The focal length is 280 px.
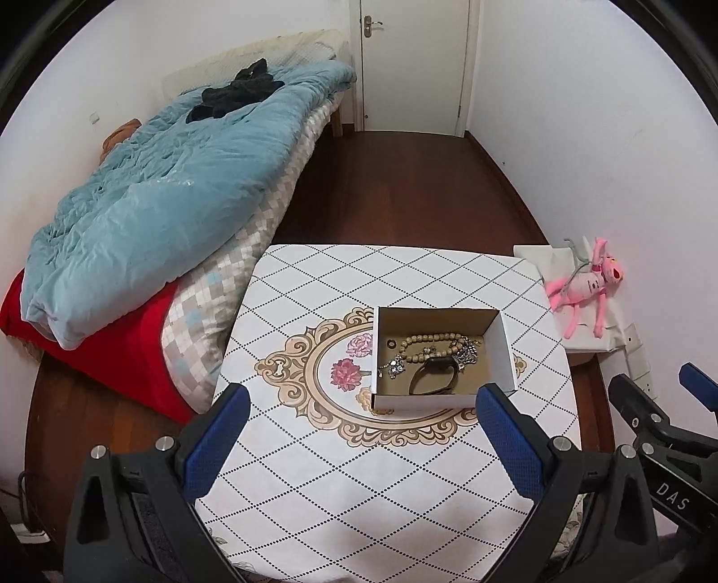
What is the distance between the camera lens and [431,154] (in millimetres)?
1678

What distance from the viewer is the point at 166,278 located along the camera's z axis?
0.377 metres

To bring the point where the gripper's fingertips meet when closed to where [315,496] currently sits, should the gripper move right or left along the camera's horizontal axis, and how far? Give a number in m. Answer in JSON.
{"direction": "left", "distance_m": 0.055}

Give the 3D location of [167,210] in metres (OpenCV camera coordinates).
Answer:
(-0.337, -0.164, 0.372)

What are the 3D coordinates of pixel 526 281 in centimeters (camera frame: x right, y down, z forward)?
(31.4, -4.4, 45.6)

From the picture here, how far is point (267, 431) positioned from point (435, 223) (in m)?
1.158

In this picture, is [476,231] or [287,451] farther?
[476,231]

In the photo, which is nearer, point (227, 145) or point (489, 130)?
point (227, 145)

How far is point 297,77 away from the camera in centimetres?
106.2

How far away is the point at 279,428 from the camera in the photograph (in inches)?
12.77

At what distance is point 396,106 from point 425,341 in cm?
208.4

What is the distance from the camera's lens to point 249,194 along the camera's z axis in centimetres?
49.9

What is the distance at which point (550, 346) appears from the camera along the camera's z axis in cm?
37.8

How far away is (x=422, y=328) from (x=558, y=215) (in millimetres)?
1020

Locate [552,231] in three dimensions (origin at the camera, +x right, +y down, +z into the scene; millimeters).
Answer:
(858, -331, 990)

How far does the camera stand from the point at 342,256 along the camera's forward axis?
49.6 centimetres

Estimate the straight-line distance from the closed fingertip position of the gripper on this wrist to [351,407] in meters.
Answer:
0.234

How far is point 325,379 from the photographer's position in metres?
0.365

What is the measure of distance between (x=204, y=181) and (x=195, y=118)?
1.046 m

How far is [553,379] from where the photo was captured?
34.5 cm

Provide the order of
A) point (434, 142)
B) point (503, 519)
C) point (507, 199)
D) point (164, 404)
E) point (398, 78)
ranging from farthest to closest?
point (434, 142) > point (398, 78) > point (507, 199) > point (164, 404) > point (503, 519)

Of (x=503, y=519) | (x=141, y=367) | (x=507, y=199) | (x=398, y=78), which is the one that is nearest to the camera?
(x=503, y=519)

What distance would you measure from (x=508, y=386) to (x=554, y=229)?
1.041 m

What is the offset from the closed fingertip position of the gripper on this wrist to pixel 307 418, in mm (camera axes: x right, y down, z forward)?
(-70, 114, 203)

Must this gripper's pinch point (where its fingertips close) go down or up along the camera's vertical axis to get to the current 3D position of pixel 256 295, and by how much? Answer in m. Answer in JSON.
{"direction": "up", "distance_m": 0.050}

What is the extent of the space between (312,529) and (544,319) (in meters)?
0.483

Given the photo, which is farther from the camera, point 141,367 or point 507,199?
point 507,199
